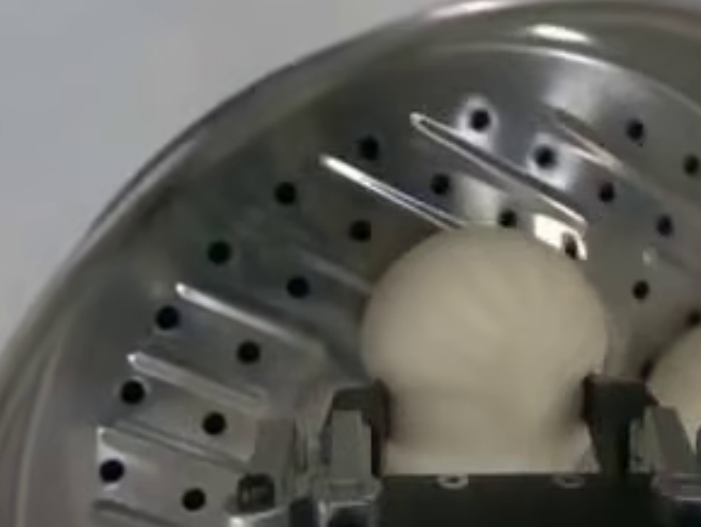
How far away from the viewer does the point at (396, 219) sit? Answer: approximately 24.1 cm
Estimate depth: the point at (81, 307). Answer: approximately 22.6 cm
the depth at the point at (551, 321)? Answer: approximately 22.2 cm
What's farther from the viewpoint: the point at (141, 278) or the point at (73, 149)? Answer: the point at (73, 149)
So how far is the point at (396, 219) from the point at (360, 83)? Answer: approximately 4.2 cm
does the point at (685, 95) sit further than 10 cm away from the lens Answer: yes
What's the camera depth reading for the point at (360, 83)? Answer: approximately 23.0 cm
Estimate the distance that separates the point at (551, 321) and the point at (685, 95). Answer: approximately 9.1 cm
